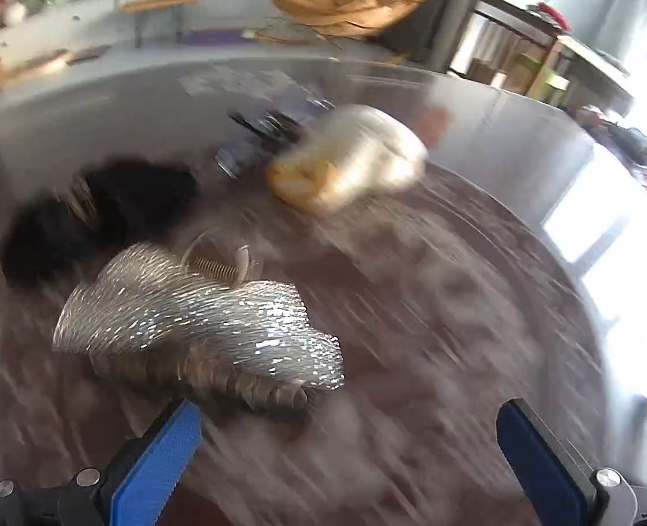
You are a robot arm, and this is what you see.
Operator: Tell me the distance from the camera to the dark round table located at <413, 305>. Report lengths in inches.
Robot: roughly 7.2 inches
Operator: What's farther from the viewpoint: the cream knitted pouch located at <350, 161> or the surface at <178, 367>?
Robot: the cream knitted pouch located at <350, 161>
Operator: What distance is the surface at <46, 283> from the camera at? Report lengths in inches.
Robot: roughly 5.9 inches
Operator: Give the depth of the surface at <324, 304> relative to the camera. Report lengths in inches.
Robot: roughly 6.9 inches
